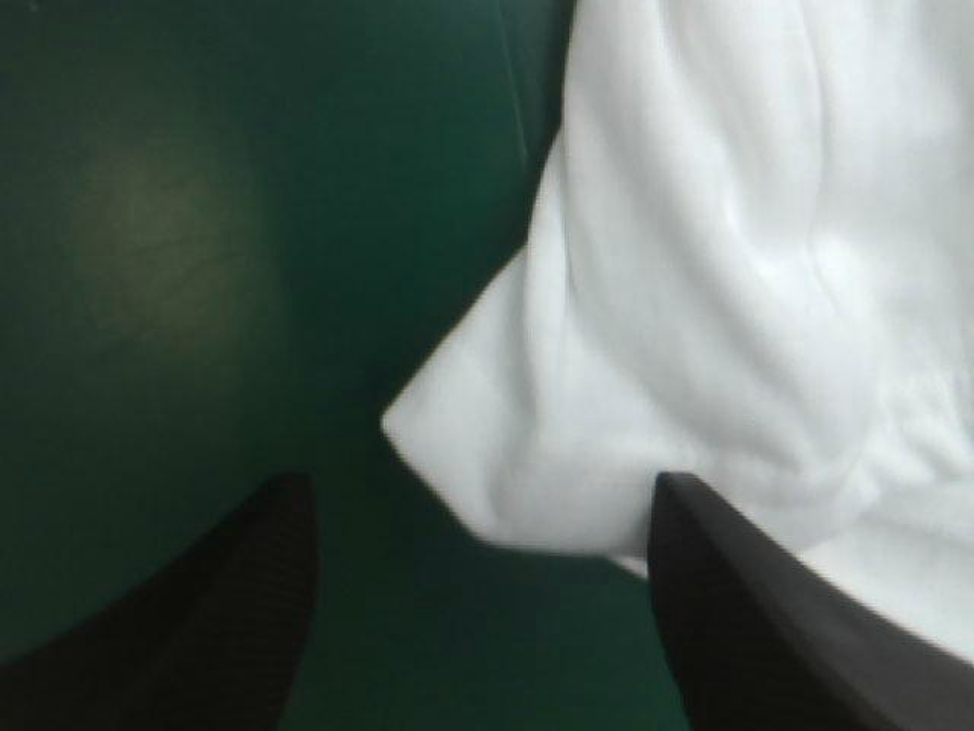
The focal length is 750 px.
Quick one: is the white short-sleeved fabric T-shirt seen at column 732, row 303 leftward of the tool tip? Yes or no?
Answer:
no
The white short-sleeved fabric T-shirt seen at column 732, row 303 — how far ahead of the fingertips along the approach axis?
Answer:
The axial distance from the jaws to the white short-sleeved fabric T-shirt seen at column 732, row 303 is 12 millimetres.
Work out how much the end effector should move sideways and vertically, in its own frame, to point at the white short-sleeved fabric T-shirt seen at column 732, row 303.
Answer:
The alignment correction needed for the white short-sleeved fabric T-shirt seen at column 732, row 303 in gripper coordinates is 39 millimetres right and 33 millimetres up.
